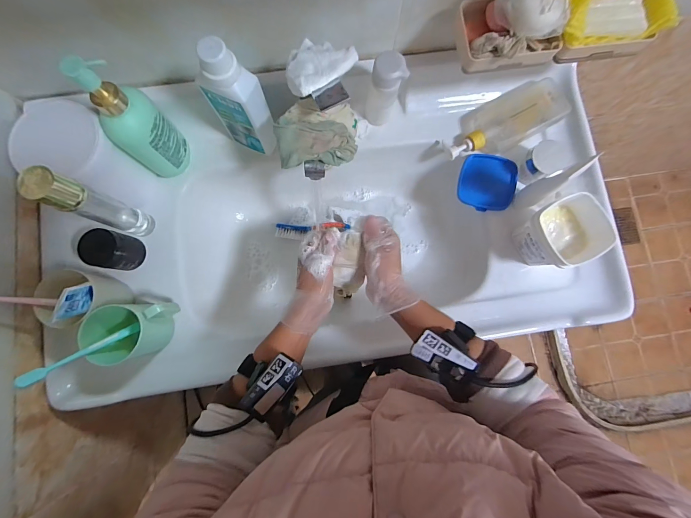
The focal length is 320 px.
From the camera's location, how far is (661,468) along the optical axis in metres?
1.291

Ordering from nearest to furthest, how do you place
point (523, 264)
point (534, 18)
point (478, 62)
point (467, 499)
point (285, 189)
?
point (467, 499) < point (534, 18) < point (478, 62) < point (523, 264) < point (285, 189)

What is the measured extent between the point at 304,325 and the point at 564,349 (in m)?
1.384

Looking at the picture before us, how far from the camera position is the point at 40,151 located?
435 millimetres

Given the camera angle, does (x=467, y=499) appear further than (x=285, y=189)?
No

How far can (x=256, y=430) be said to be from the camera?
34.4cm

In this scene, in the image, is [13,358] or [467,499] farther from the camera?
[13,358]

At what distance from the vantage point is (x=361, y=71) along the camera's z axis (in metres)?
0.515

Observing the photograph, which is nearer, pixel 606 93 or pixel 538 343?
pixel 606 93

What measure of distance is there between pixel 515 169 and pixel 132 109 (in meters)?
0.591

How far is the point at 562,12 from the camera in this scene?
37.6cm

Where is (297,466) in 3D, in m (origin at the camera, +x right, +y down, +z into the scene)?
(-0.035, 0.152, 0.230)

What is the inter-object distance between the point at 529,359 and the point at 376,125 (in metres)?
1.217

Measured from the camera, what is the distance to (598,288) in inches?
20.53

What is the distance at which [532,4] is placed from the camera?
0.367 meters

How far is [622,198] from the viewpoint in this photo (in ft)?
4.722

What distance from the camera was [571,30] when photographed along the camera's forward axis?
38.9cm

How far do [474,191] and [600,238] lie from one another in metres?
0.195

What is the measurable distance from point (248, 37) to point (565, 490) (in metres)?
0.579

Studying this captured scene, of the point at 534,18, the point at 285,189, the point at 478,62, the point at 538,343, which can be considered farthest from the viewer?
the point at 538,343

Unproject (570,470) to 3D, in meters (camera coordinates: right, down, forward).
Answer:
(0.172, 0.162, 0.242)

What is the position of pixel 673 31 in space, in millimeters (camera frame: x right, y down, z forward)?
(588, -408, 565)

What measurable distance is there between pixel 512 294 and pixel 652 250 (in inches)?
53.98
